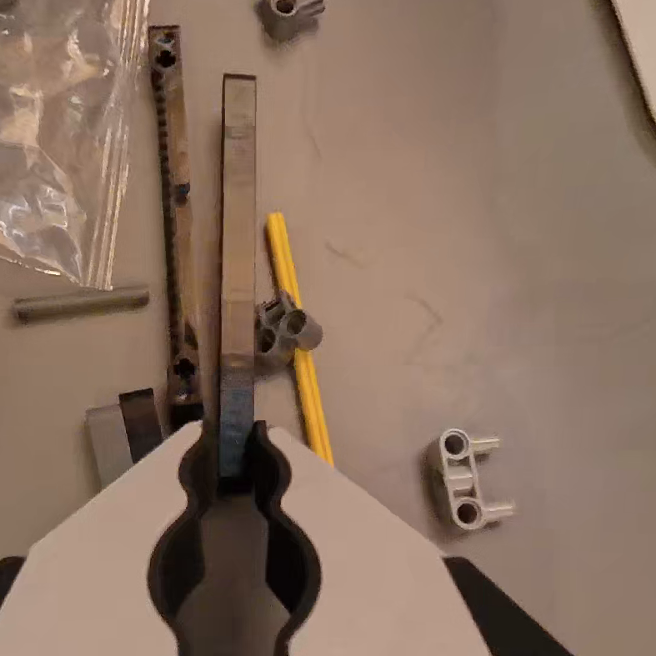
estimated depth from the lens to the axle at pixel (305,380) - 6 inches
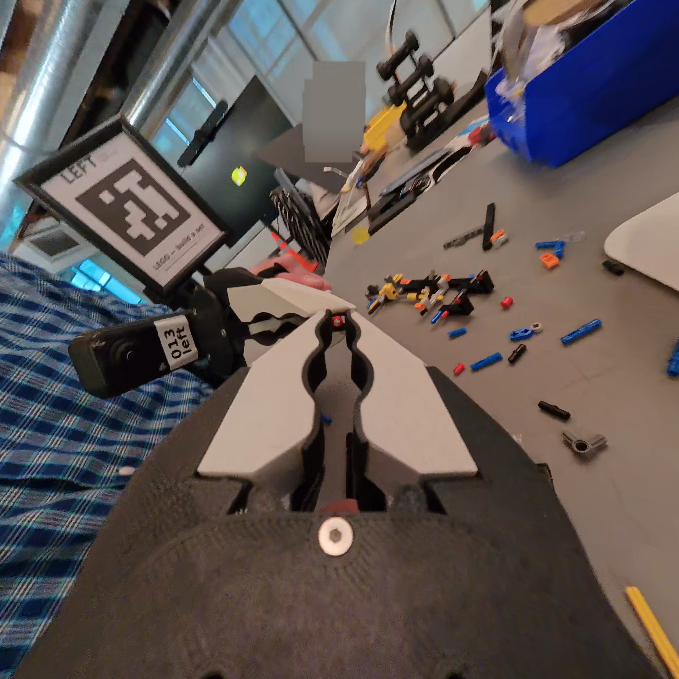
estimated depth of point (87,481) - 9 inches
